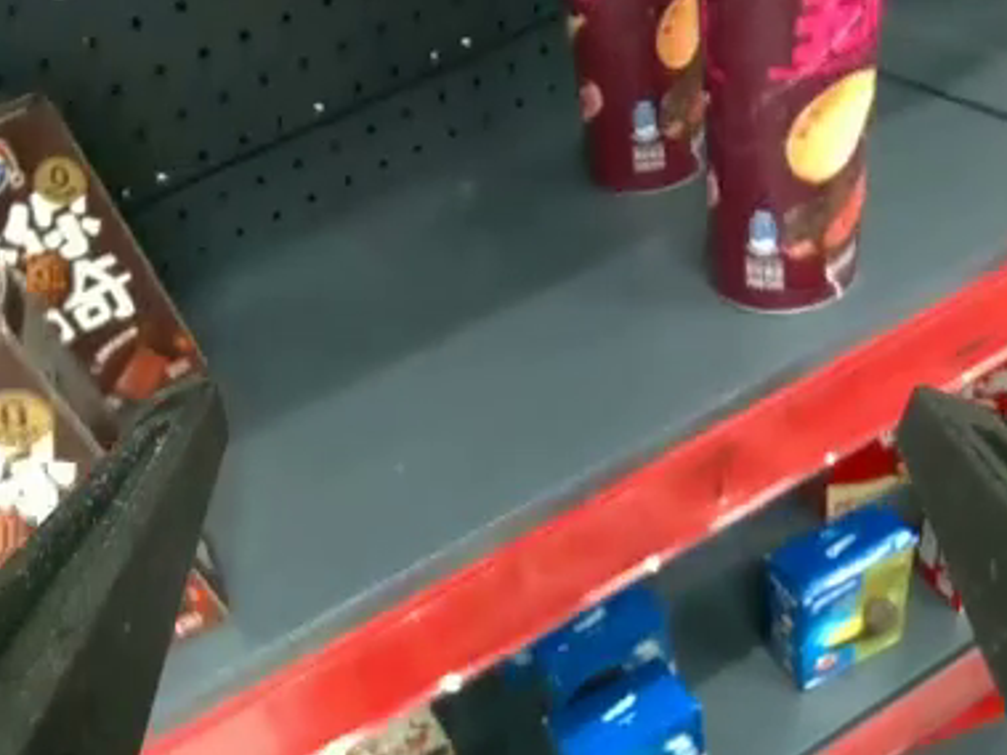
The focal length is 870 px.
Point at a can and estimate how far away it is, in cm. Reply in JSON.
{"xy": [793, 22], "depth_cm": 29.9}
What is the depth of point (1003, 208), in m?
0.414
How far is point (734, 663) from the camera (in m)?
0.719
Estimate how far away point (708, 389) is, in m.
0.363
